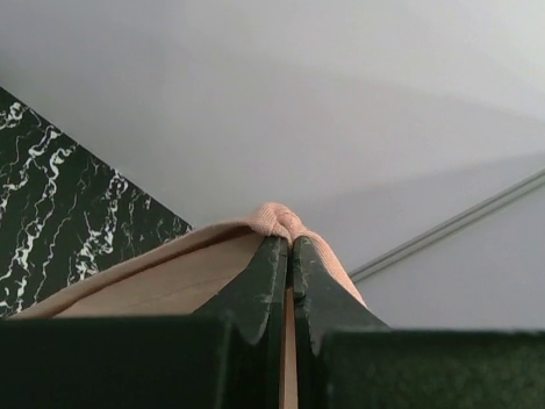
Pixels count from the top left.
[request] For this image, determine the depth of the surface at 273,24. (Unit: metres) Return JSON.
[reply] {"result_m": 0.798}
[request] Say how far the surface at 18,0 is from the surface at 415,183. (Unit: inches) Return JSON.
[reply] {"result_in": 34.6}
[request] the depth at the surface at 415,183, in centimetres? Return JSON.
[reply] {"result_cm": 107.4}
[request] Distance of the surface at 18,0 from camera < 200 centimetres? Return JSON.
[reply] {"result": true}
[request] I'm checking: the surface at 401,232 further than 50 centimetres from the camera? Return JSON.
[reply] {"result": true}
